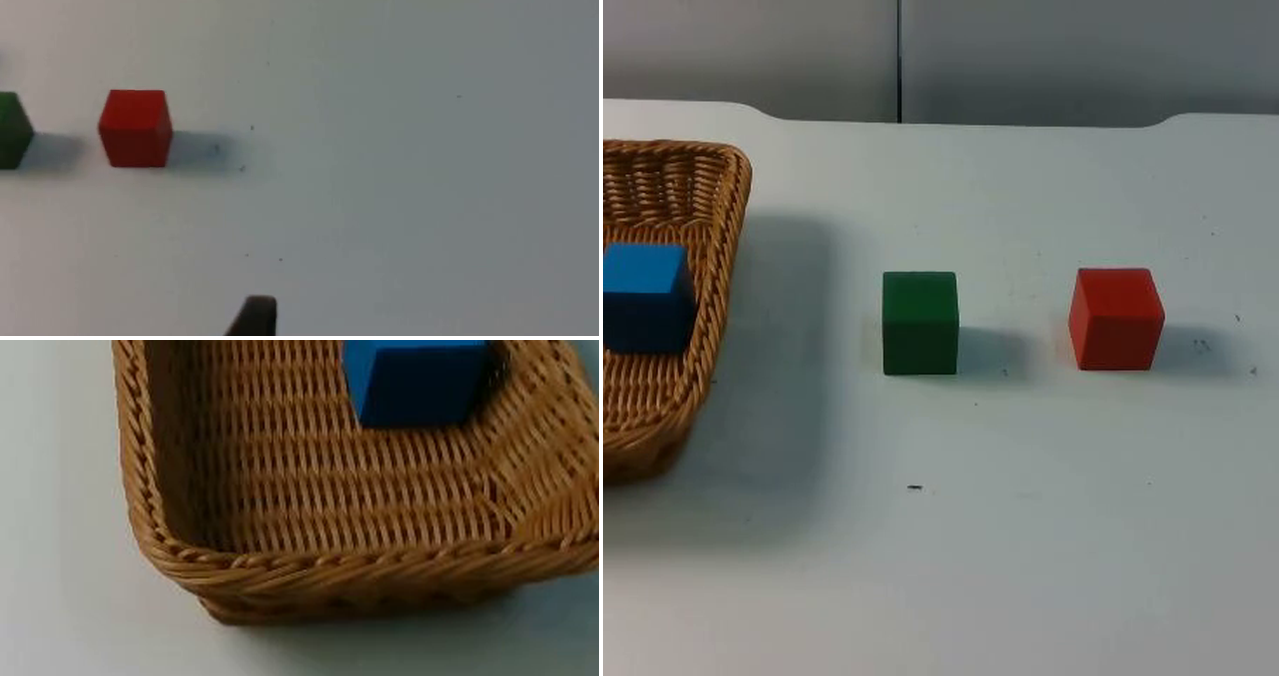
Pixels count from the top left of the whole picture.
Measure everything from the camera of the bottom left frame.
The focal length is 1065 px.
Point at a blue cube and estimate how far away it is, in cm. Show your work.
Location: (417, 349)
Endpoints: (344, 352), (488, 352)
Span in pixels = 488 − 344 = 144 px
Real span ≈ 7.0 cm
Distance from the camera = focal length × real span ÷ span in pixels = 1065 × 7.0 ÷ 144 = 51.8 cm
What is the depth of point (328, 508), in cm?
48.8
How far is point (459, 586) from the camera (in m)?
0.423
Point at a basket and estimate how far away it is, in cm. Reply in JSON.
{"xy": [366, 574], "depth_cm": 39.7}
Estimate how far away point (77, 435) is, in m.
0.531
